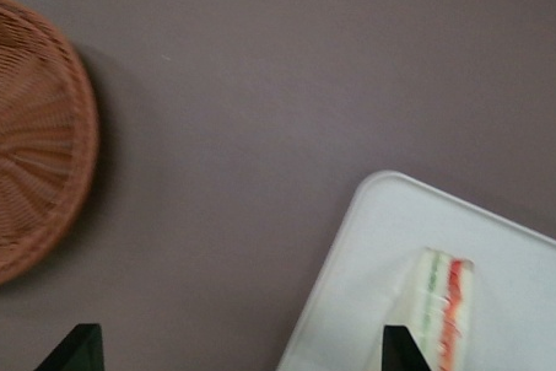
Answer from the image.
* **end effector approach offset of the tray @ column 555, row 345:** 9.9 inches.
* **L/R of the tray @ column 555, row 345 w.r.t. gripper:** Right.
